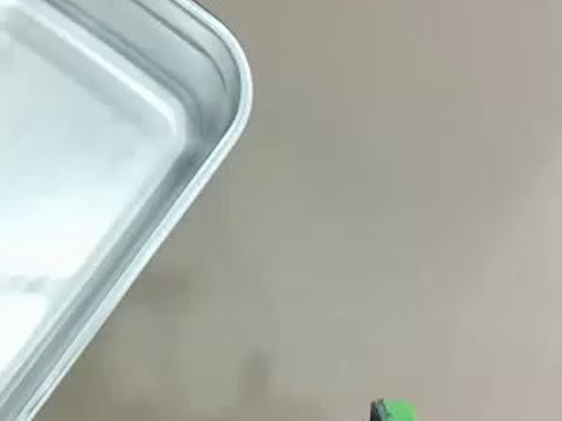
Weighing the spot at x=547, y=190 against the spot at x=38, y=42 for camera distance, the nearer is the spot at x=38, y=42.
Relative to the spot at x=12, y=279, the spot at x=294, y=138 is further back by 4.3 centimeters.
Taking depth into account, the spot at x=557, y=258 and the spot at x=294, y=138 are 13.8 centimeters apart.
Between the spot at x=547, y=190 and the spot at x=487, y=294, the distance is 6.1 centimeters.
